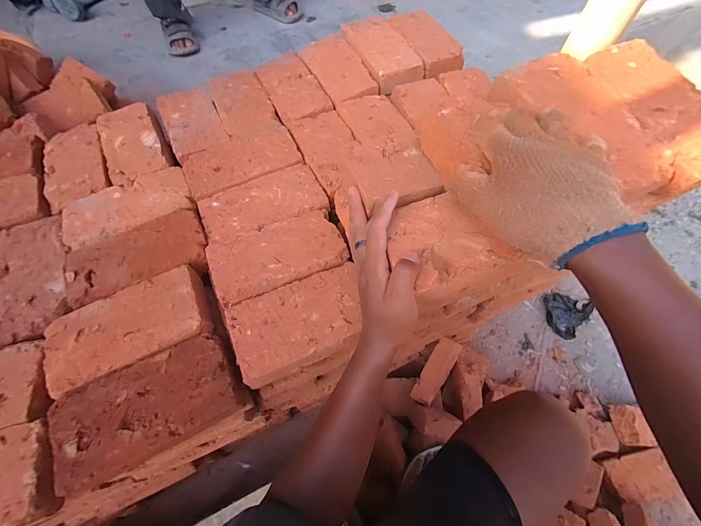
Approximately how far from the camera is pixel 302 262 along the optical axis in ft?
1.44

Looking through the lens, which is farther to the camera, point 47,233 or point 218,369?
point 47,233

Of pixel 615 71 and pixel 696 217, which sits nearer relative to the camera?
pixel 615 71

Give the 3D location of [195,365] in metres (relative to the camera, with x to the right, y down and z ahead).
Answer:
(-0.189, 0.125, 0.380)

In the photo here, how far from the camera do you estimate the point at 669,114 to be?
35.1 centimetres

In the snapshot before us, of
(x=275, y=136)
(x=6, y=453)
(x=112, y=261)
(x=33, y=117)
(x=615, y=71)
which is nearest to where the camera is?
(x=6, y=453)

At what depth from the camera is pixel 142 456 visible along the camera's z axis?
339 mm

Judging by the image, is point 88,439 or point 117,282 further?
point 117,282

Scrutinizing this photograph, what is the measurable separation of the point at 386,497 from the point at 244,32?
168.4 centimetres

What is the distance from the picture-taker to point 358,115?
1.931 ft

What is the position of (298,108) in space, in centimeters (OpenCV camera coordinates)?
(-10.1, -30.4, 61.1)

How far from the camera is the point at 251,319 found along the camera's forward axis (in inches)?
15.41

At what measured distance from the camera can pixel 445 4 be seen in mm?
1348

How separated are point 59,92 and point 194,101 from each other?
0.41 meters

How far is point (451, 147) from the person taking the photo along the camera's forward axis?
1.093 feet

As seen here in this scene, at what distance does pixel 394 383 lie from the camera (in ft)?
3.04

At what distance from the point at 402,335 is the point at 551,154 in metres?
0.20

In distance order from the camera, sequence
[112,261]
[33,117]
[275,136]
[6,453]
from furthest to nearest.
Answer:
1. [33,117]
2. [275,136]
3. [112,261]
4. [6,453]

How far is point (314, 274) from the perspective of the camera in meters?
0.43

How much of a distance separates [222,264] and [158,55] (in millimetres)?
1265

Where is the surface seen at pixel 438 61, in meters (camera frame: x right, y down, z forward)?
(0.181, -0.415, 0.640)

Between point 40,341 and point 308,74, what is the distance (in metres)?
0.63

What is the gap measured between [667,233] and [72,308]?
1809 millimetres
